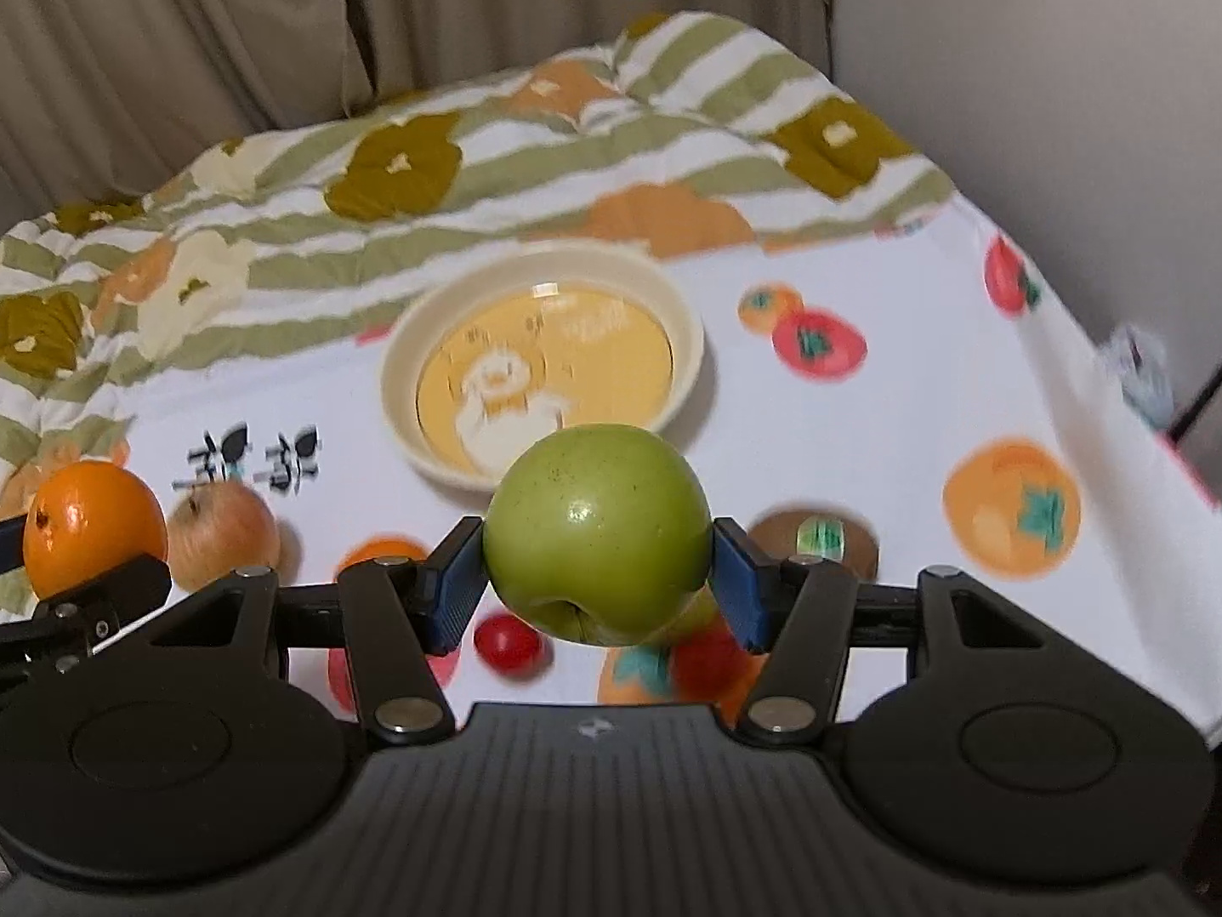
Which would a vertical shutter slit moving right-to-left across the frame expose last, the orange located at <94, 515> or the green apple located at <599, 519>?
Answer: the orange
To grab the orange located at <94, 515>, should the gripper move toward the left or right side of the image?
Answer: left
